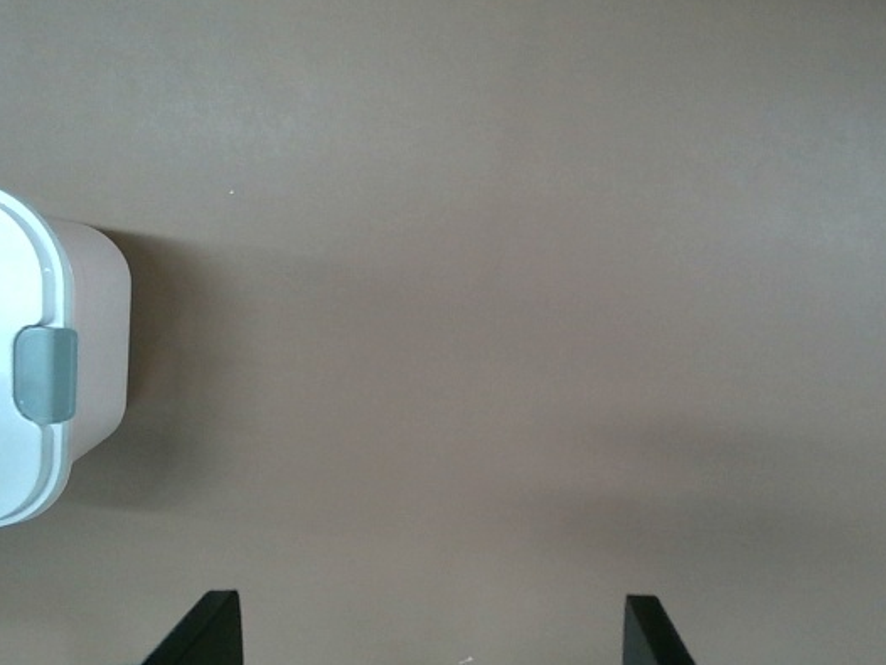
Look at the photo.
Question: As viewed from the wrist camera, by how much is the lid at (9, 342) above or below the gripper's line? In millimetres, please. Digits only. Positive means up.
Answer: 50

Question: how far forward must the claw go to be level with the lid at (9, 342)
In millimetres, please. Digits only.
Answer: 274

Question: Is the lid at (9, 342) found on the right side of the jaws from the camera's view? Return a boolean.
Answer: false

